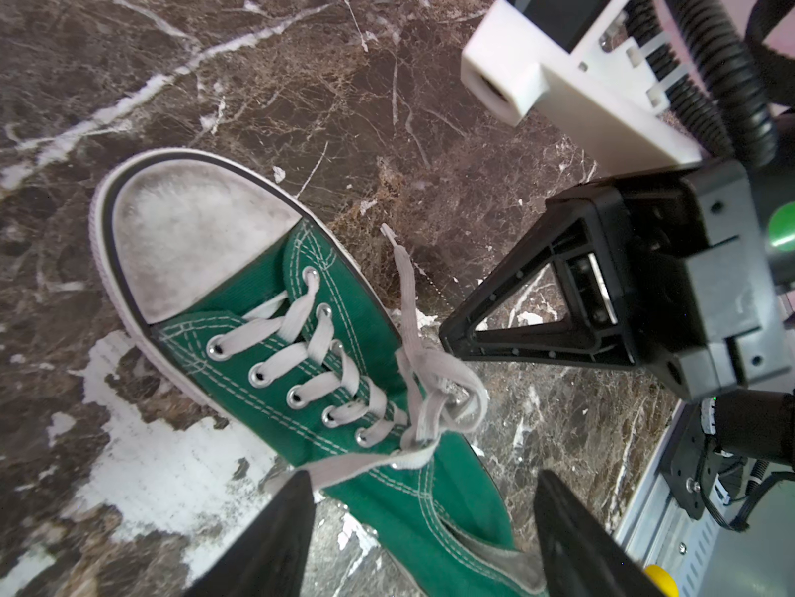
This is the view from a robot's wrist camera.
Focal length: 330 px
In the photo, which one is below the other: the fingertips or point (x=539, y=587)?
point (x=539, y=587)
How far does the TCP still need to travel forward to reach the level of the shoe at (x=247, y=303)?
6 cm
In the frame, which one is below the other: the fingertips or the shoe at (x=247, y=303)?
the fingertips
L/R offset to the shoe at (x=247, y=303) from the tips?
left 7 cm
